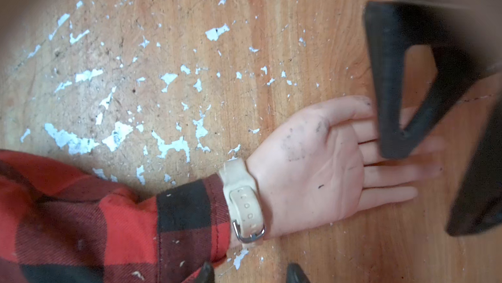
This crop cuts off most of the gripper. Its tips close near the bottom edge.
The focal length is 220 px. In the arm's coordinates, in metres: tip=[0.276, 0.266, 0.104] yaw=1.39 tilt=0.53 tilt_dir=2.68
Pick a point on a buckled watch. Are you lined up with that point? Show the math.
Buckled watch: at (245, 199)
Going straight down, the gripper lands at: (241, 243)
Gap right in the image ≈ 0.002 m
Gap up in the image ≈ 0.026 m
Image right, in the arm's axes = (cos(yaw), sin(yaw)) = (cos(1.39), sin(1.39)) = (0.180, 0.984)
Image up, in the arm's axes = (-sin(yaw), cos(yaw)) = (-0.984, 0.180)
Move = gap right × image right + gap up × image up = 0.002 × (0.180, 0.984) + 0.026 × (-0.984, 0.180) = (-0.025, 0.007) m
New position = tip + move = (0.276, 0.266) + (-0.025, 0.007) = (0.251, 0.273) m
Distance to move = √((-0.025)² + 0.007²) = 0.026 m
Lined up (within 0.02 m)? 0.026 ≥ 0.02, so no
